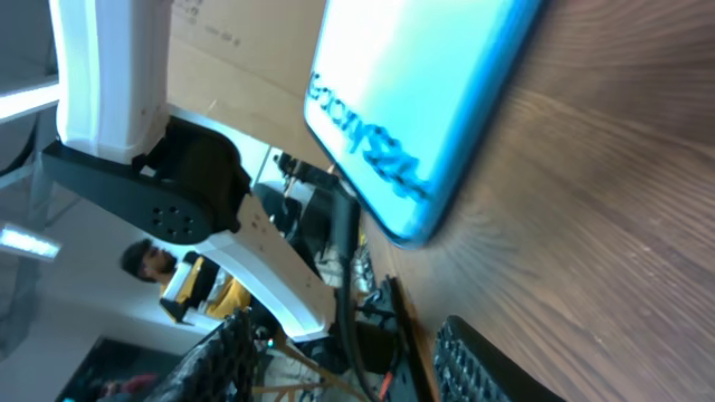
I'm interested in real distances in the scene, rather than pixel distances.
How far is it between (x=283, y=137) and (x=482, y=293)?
67.0cm

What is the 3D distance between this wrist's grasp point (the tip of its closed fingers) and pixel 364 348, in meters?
0.423

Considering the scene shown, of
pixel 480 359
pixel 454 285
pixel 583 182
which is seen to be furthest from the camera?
pixel 454 285

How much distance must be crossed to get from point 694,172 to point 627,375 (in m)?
0.155

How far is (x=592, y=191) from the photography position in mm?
334

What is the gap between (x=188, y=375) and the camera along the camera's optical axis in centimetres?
6.1

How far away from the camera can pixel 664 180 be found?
27.9 cm

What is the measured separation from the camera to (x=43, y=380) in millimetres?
3971

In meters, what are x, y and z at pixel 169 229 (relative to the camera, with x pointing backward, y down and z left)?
(-0.298, 0.025, 0.152)

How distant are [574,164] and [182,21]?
33.67 inches

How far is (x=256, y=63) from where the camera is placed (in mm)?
866

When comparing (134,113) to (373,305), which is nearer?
(134,113)

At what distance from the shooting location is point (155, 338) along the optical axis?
170.06 inches

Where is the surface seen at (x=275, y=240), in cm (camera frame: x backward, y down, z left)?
(-37.7, 4.3, 8.2)

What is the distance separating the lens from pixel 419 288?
54.3cm

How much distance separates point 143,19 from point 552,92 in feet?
1.401

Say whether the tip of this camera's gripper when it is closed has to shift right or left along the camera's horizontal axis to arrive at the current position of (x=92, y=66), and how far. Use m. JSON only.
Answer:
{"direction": "left", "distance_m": 0.163}

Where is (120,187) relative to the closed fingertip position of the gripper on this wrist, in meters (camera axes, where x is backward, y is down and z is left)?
(-0.174, -0.044, 0.175)

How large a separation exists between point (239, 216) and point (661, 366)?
33.7cm

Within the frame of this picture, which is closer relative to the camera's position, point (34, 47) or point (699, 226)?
point (699, 226)

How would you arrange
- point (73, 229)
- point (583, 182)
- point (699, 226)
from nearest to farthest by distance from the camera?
point (699, 226) < point (583, 182) < point (73, 229)

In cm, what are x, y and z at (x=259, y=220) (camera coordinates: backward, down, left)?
(-36.0, 2.1, 9.4)

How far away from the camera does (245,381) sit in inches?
3.25

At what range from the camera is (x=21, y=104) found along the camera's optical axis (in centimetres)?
275.0

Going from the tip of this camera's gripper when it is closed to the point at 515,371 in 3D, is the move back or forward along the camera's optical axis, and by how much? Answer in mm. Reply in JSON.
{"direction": "back", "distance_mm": 31}

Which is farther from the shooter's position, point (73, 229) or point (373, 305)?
point (73, 229)

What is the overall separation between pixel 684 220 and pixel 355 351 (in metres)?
0.361
